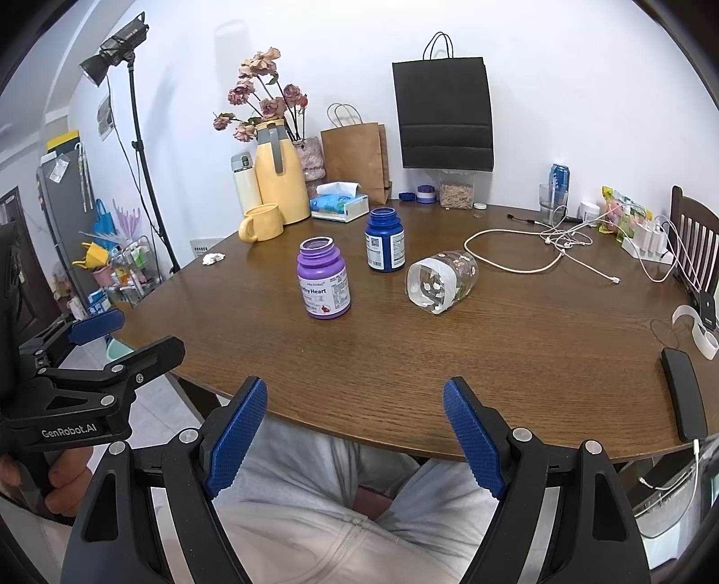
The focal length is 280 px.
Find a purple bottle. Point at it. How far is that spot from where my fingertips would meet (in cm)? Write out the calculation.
Where the fingertips would meet: at (358, 380), depth ≈ 12.9 cm
Purple bottle: at (322, 279), depth ≈ 33.7 cm
Forward = object depth - fingertip depth = 33.7 - 12.9 = 20.8 cm
Right of the fingertips ≈ -4.1 cm
Down from the fingertips ≈ -6.7 cm
Straight-line distance = sqrt(forward^2 + right^2 + down^2) = sqrt(20.8^2 + (-4.1)^2 + (-6.7)^2) = 22.2 cm
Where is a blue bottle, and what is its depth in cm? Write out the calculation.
Location: (384, 239)
Edges: (365, 240), (404, 239)
Size in the image = sqrt((404 - 365)^2 + (240 - 239)^2) = 39 px
Physical size ≈ 6.2 cm
Depth = focal length * physical size / size in the image = 280 * 6.2 / 39 = 44.5 cm
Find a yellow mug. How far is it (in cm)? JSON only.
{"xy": [261, 223], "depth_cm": 64.6}
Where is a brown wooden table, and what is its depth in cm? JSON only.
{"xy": [494, 360], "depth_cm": 27.8}
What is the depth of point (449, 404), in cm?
10.9
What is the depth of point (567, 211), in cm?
66.1
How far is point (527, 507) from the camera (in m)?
0.044
